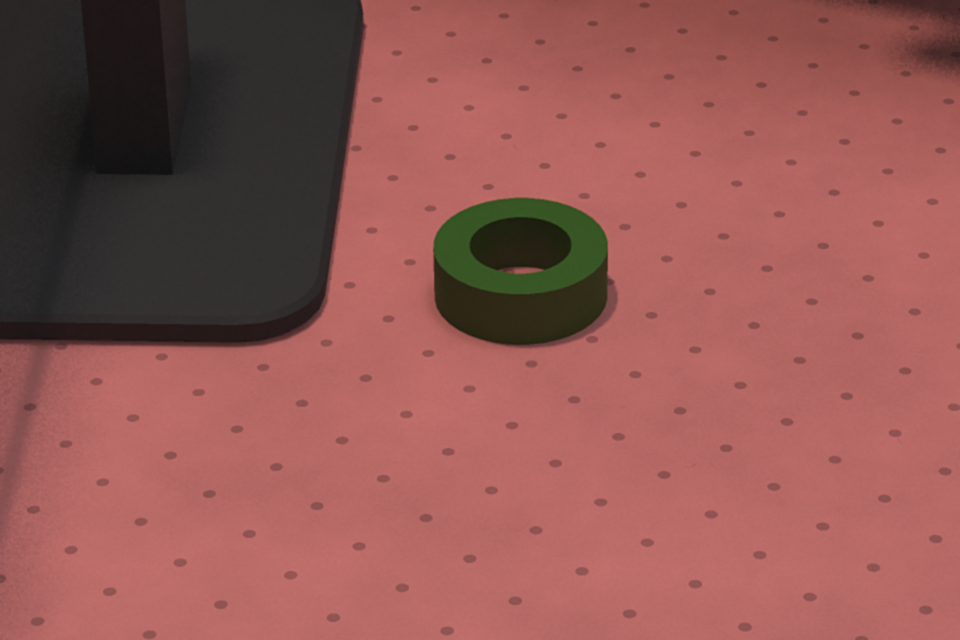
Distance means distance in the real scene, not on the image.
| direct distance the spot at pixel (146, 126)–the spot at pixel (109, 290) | 7 centimetres |
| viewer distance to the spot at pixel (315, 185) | 111 centimetres |
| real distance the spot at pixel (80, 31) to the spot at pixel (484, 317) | 23 centimetres |
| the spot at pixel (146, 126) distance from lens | 111 centimetres |
